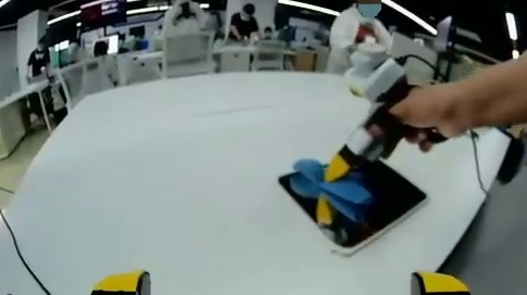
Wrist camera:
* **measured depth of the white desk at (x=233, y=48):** 292.9 cm.
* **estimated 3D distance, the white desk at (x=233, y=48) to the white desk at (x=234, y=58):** 15.5 cm.
